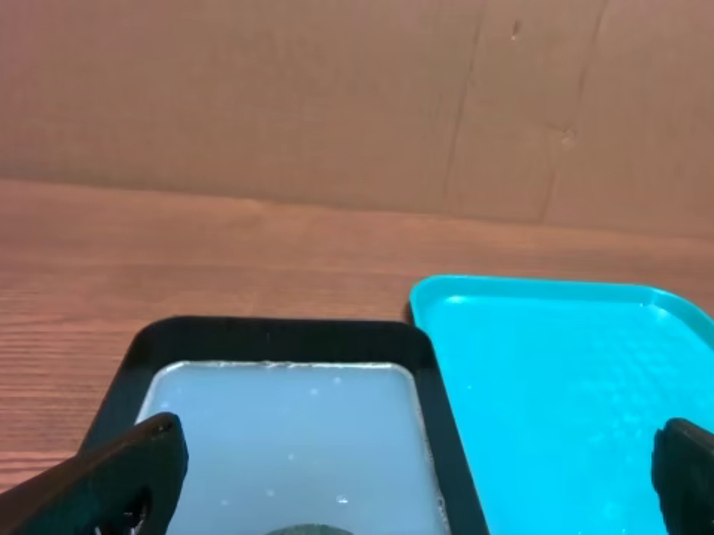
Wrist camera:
(1) Which way should the end effector shift to line up with the teal tray seen at (598, 388), left or right?
Solution: right
(2) Does the smaller black-rimmed tray seen at (286, 431) lie left or right of the jaws?
Solution: left
(3) How much farther forward along the tool axis is the teal tray seen at (598, 388) than the fingertips? A rough figure will do.
Solution: approx. 229 millimetres
